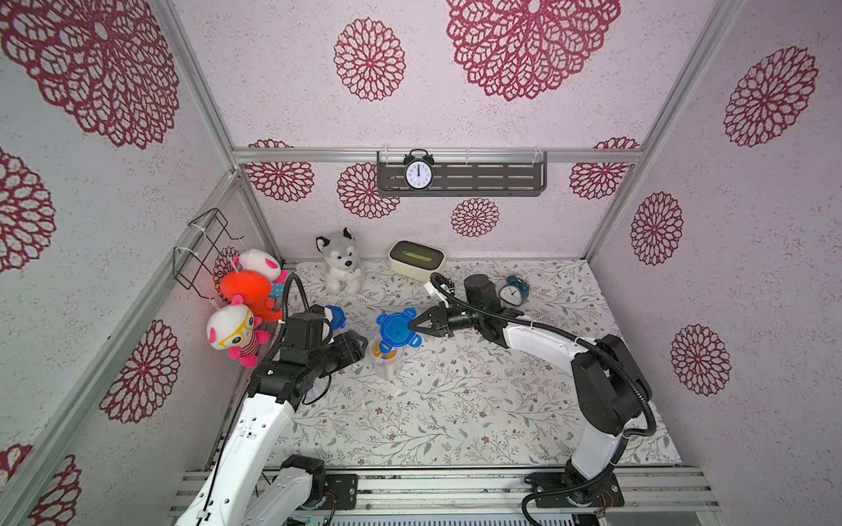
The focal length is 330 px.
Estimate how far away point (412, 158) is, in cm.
92.8
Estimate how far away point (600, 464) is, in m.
0.599
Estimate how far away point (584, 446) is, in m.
0.615
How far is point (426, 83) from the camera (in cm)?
82.1
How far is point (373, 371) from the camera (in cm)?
94.6
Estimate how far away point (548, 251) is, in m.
1.271
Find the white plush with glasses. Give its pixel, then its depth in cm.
(233, 327), 81.2 cm
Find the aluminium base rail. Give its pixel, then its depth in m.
(677, 488), 0.772 m
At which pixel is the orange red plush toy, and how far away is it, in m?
(252, 286), 0.907 m
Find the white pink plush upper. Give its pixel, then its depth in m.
(250, 259), 0.957 m
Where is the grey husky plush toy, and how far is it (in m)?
(342, 255), 1.007 m
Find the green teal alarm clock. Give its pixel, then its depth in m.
(514, 292), 1.075 m
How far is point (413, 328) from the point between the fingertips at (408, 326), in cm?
1.8
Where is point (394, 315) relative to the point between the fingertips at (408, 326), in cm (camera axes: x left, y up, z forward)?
3.5, 2.6, 0.9
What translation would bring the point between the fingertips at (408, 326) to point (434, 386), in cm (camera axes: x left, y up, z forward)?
-6.9, -18.5, 12.2
